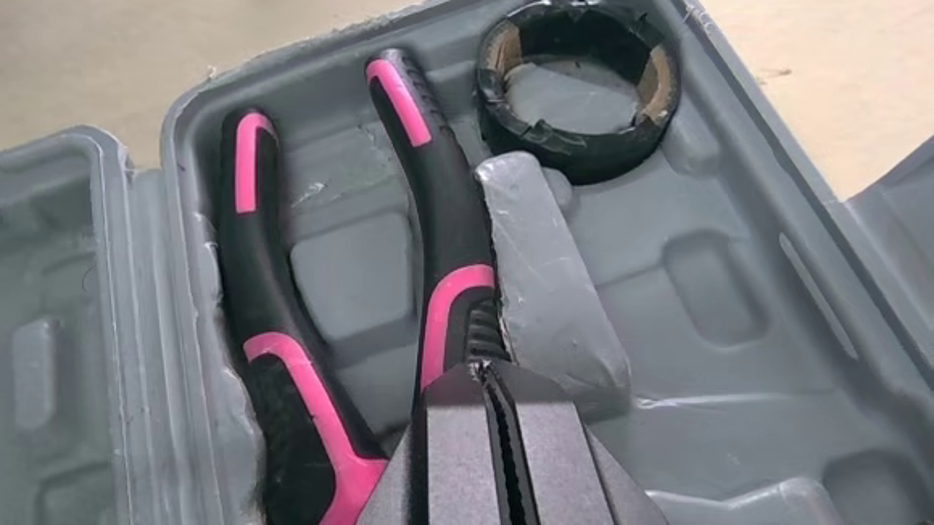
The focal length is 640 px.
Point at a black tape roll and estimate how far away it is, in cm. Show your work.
Pixel: (574, 24)
Edges: (480, 48), (669, 122)
Size in pixels = √((669 − 480)² + (122 − 48)²) = 203 px
True size ≈ 4.5 cm
Distance = focal length × true size ÷ size in pixels = 640 × 4.5 ÷ 203 = 14.2 cm
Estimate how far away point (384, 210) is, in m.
0.147
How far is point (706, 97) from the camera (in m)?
0.133
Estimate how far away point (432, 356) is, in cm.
11.3
